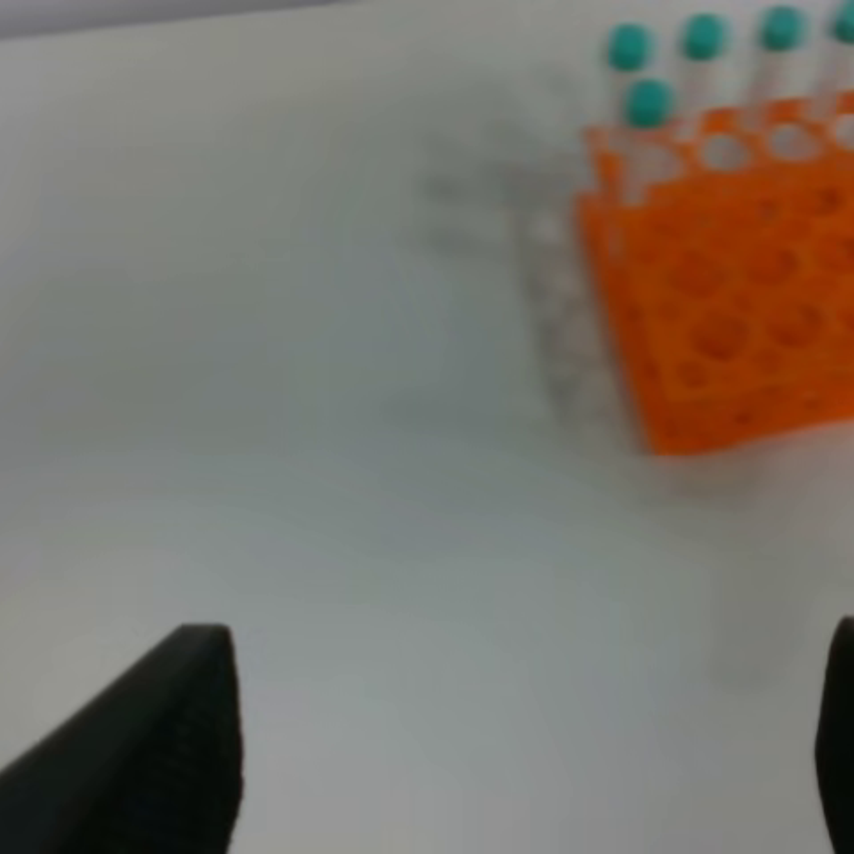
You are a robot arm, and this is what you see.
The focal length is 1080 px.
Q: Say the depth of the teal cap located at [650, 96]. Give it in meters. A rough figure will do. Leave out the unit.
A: 0.47
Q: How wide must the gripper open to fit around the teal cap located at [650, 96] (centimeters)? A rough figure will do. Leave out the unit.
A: 2
